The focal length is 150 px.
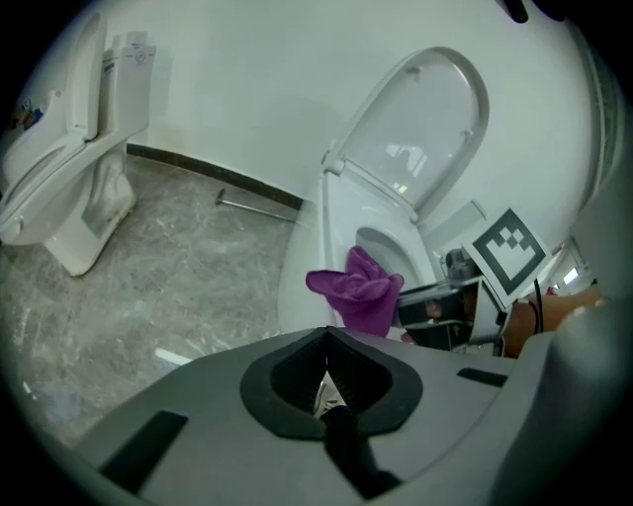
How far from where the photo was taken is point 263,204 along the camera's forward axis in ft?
2.800

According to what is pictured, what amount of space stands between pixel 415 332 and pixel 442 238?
769mm

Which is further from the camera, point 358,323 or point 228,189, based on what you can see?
point 228,189

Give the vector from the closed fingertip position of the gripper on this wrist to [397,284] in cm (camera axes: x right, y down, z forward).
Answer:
(7.2, -2.0, 3.8)

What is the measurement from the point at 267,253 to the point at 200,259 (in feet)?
0.986

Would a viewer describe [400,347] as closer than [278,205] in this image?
Yes

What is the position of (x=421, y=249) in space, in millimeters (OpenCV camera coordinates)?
(327, -12, 440)

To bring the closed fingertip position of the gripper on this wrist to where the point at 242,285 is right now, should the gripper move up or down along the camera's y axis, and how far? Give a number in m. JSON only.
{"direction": "down", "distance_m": 0.078}

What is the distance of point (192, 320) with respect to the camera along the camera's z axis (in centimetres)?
40.6

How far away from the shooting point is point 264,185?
824mm

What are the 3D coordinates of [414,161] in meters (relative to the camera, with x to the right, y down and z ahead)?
(0.296, -0.293, 0.390)

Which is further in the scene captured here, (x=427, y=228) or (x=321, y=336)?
(x=427, y=228)

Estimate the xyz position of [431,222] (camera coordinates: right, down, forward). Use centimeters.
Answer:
(81.4, -22.5, 95.9)

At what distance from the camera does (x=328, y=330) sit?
0.326ft

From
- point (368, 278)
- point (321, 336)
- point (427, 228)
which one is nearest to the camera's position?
point (321, 336)

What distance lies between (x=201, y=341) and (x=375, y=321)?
580 mm

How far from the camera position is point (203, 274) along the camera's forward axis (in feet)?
1.659

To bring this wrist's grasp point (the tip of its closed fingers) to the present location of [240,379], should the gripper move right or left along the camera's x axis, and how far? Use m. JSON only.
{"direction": "left", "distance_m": 0.042}

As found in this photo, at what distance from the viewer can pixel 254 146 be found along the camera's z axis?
2.121ft

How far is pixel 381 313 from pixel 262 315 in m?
0.526

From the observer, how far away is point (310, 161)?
71.5cm

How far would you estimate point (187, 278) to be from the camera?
46.6 cm

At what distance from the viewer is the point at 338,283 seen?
17.3 centimetres

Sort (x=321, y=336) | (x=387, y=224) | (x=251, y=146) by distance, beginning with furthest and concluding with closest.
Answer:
(x=251, y=146) > (x=387, y=224) > (x=321, y=336)

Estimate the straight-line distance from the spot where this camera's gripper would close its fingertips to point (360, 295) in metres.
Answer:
0.053

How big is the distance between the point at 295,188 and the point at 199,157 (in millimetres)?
628
